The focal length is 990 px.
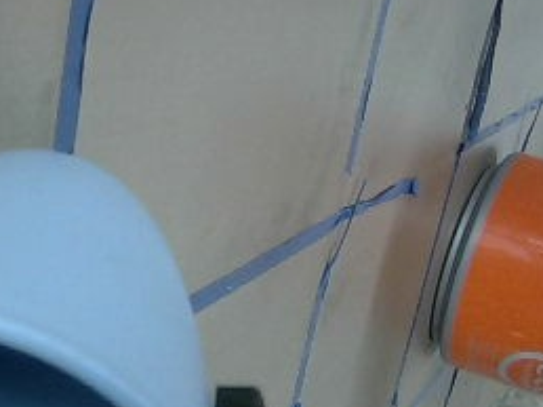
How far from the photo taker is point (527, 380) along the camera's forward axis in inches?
30.54

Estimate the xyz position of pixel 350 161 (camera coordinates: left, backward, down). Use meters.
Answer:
(-0.037, -0.483, -0.020)

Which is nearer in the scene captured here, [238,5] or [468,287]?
[238,5]

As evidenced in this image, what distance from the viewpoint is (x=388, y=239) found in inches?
23.56

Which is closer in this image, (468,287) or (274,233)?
(274,233)

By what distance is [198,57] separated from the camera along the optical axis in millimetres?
309

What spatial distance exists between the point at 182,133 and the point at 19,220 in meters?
0.166

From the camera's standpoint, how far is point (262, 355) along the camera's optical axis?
1.486 ft

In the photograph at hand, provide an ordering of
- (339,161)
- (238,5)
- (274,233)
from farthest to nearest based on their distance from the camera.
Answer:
(339,161), (274,233), (238,5)

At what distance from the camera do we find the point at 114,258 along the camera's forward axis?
15.9cm

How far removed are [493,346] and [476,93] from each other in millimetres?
196

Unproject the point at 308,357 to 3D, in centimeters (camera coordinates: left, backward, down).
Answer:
(-1.8, -51.8, 8.0)

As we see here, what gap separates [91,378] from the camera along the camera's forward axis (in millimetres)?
122

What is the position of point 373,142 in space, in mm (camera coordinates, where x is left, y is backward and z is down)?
(-51, -510, -31)

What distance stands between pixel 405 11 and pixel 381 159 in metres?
0.080

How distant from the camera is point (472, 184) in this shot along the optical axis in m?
0.782

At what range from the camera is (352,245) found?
53.0cm

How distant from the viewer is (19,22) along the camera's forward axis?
22.2 cm

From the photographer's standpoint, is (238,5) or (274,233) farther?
(274,233)

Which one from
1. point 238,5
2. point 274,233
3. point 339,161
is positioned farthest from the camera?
point 339,161

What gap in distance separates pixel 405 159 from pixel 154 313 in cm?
43.6

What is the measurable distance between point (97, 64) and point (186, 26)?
0.046 metres

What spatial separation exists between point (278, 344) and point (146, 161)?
0.639 feet
